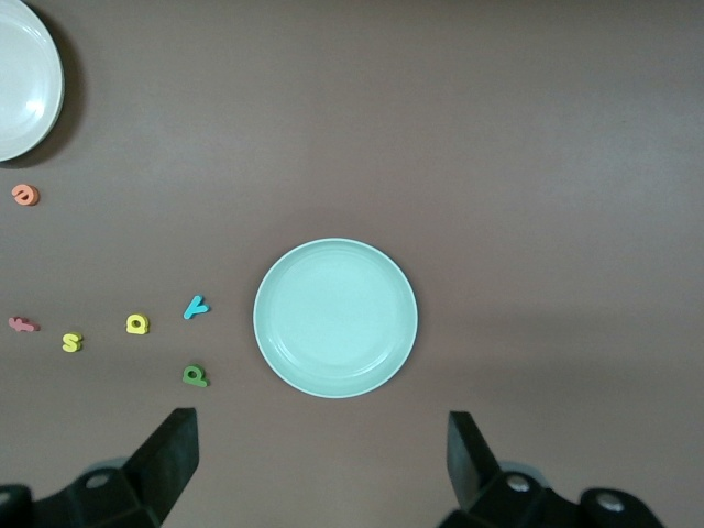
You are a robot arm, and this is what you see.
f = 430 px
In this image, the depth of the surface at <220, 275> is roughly 53.8 cm.
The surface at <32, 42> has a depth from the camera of 50.1 cm.
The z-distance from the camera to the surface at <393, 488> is 56.5 cm.
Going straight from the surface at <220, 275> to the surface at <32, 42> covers 35.1 cm.
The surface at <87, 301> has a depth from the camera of 54.7 cm.
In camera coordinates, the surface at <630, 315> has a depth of 52.7 cm.
